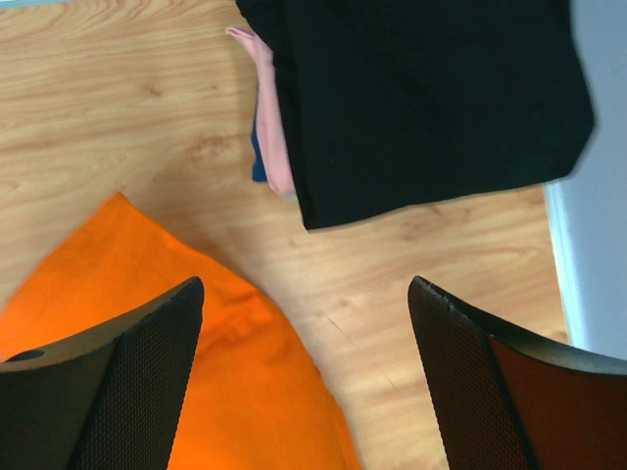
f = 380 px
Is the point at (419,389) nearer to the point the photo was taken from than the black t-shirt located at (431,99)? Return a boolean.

False

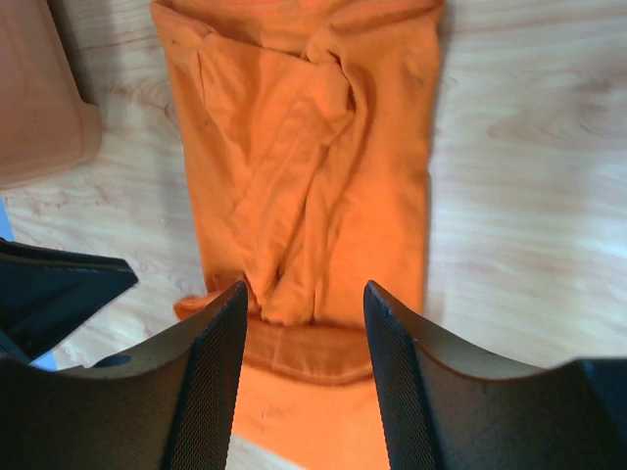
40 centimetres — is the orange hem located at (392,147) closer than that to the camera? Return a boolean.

True

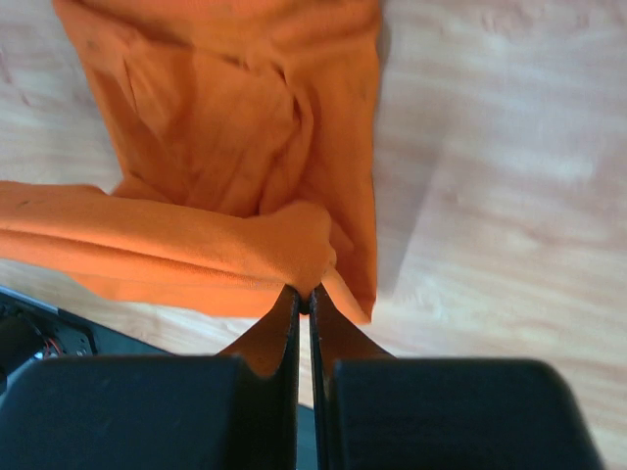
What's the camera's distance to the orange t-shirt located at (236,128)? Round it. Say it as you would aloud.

Twenty-five centimetres.

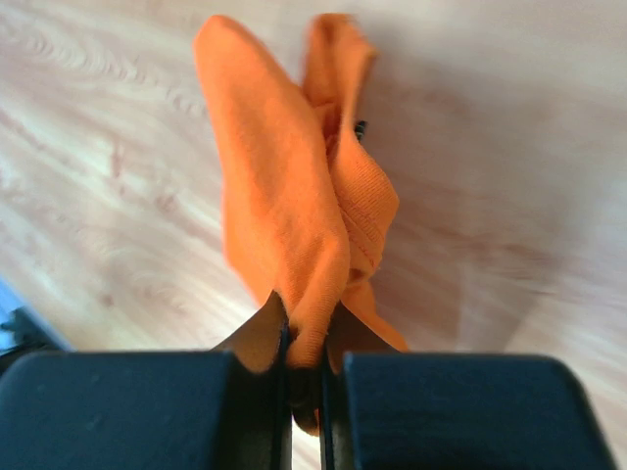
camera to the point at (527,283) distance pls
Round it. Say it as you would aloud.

Twenty-three centimetres.

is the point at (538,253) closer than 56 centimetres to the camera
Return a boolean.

True

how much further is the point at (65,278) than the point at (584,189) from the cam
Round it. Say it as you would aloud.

Twenty-nine centimetres.

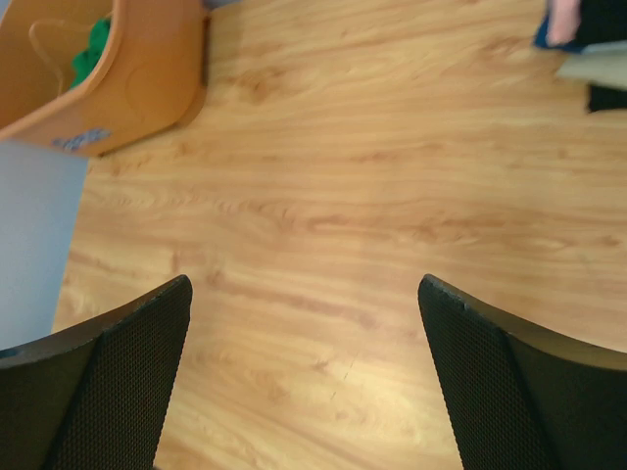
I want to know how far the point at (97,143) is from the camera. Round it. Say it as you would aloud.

Sixty-five centimetres.

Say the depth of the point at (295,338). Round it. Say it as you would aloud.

Forty-four centimetres.

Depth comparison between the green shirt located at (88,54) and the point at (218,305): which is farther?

The green shirt located at (88,54).

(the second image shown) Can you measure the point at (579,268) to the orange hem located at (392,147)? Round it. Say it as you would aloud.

Twelve centimetres.

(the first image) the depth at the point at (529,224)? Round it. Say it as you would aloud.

Forty-four centimetres.

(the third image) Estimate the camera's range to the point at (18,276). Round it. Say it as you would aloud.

Forty-six centimetres.

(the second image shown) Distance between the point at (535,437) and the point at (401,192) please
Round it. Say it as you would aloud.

Nineteen centimetres.

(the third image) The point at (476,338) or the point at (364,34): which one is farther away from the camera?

The point at (476,338).

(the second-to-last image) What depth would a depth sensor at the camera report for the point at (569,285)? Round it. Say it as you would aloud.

Twenty-two centimetres.

